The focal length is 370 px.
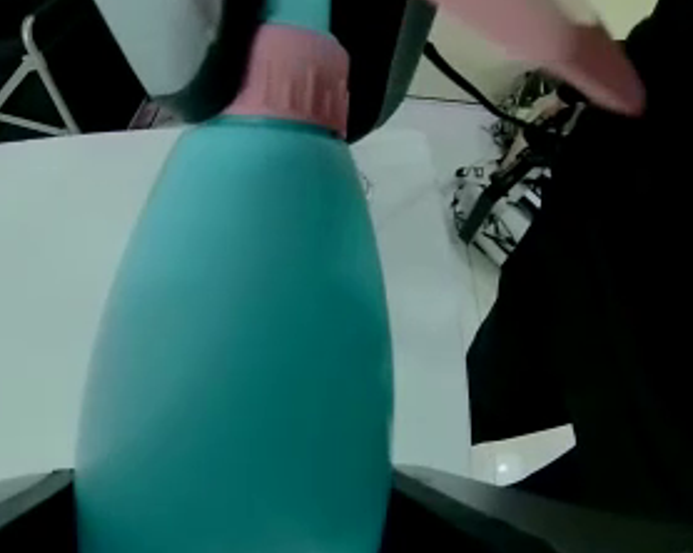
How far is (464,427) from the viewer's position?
9.15 inches

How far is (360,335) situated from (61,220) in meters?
0.344

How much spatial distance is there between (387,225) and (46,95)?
89.8 centimetres

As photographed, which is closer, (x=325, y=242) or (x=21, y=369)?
(x=325, y=242)

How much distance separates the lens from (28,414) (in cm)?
18.2

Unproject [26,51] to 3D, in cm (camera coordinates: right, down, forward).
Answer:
(-66.9, -53.2, 56.2)

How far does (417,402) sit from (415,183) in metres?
0.196

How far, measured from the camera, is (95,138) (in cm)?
34.6

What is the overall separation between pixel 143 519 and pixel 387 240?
272 mm

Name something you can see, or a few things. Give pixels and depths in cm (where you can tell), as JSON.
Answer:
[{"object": "teal bottle", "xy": [233, 382], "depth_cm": 5.1}, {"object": "pink collar", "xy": [295, 75]}]

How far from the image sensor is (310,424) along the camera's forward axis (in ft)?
0.179

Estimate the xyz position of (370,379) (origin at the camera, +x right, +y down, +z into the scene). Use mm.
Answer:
(4, 17, 61)

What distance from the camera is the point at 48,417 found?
18.5 cm

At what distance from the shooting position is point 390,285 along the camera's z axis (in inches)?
11.06

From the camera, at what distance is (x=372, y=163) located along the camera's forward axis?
0.353 metres

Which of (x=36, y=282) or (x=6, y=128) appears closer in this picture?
(x=36, y=282)

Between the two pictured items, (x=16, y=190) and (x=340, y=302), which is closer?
(x=340, y=302)

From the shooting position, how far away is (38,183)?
302 millimetres
